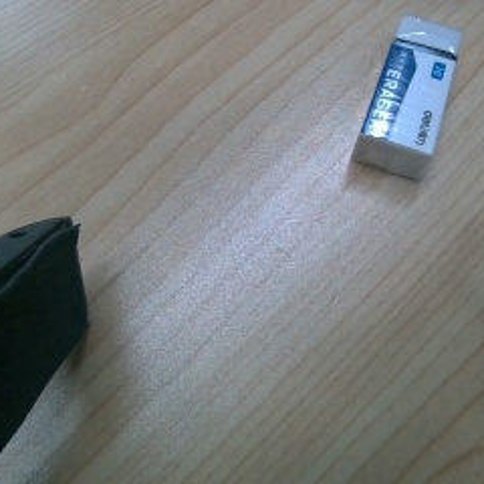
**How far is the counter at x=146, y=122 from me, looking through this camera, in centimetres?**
approx. 11.6 cm

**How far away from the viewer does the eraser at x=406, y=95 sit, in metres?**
approx. 0.106 m

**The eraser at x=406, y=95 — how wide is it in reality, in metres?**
approx. 0.017 m

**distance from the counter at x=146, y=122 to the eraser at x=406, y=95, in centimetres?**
approx. 6.7 cm

